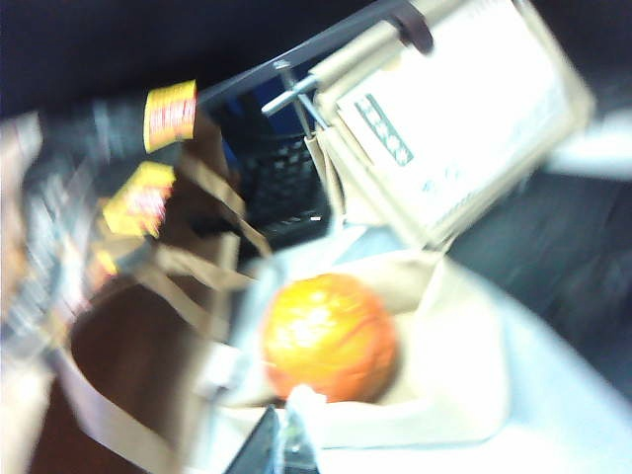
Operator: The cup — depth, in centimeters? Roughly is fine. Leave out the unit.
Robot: Not in view.
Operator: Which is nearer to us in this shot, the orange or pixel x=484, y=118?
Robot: orange
